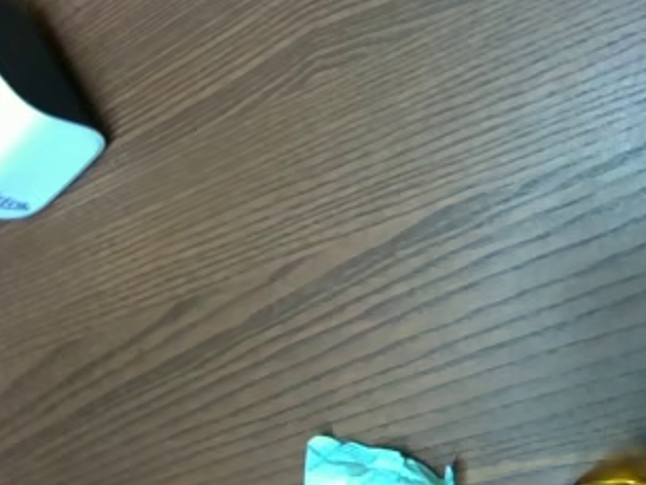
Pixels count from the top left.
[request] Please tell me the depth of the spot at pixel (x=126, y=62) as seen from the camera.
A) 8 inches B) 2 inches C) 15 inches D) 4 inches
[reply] C) 15 inches
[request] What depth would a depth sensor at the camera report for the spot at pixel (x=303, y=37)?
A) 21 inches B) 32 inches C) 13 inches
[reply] C) 13 inches
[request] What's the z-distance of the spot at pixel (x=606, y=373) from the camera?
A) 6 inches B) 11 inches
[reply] B) 11 inches
